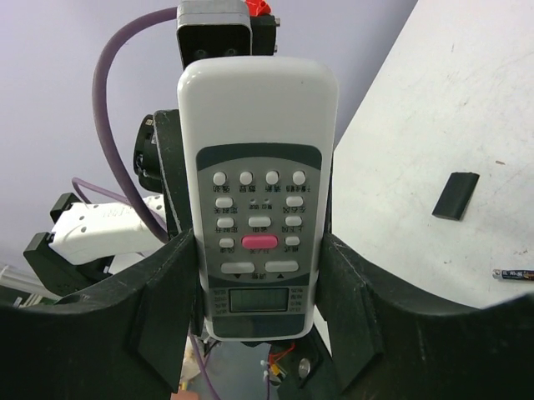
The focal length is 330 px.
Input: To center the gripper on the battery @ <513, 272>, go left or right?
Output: right
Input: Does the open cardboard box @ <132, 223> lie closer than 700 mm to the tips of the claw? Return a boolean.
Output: I'd need a view that shows the open cardboard box, and this one doesn't.
